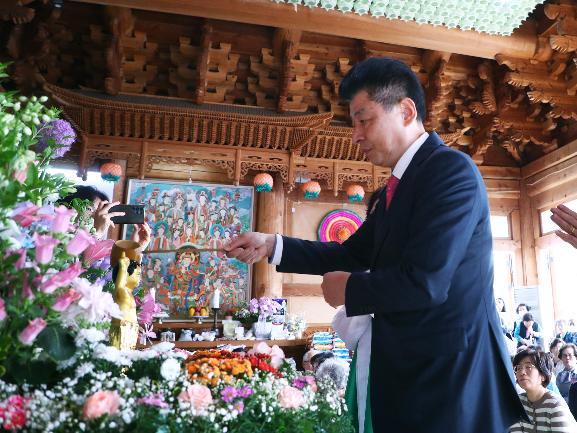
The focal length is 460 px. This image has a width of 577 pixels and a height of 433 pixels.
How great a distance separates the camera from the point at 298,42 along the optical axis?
527 cm

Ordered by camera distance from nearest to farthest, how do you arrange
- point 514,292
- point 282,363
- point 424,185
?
point 282,363, point 424,185, point 514,292

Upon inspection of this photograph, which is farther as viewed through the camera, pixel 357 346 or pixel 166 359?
pixel 357 346

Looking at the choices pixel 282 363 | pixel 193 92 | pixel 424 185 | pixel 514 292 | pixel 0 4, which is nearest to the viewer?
pixel 282 363

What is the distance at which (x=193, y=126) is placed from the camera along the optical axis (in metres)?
5.26

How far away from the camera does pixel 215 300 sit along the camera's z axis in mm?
4925

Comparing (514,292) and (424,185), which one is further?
(514,292)

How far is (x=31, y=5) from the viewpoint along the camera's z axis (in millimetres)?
4711

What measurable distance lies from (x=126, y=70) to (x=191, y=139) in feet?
3.46

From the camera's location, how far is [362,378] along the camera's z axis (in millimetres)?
1023

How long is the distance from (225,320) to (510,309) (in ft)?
14.0

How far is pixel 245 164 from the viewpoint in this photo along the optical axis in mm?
5563

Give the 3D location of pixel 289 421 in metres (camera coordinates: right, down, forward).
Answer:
(0.00, 0.32, 0.70)

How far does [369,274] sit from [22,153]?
2.25 ft

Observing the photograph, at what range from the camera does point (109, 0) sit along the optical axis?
3.87 m

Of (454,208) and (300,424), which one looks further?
(454,208)

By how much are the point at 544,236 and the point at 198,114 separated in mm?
5123

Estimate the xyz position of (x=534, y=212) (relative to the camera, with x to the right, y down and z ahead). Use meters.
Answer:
(3.66, -0.05, 6.80)

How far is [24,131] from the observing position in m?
0.79

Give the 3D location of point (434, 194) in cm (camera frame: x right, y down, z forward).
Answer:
(31, -5, 97)

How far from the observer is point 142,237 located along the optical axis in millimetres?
1389

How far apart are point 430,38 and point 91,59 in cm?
369

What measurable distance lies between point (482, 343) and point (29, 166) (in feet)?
3.04
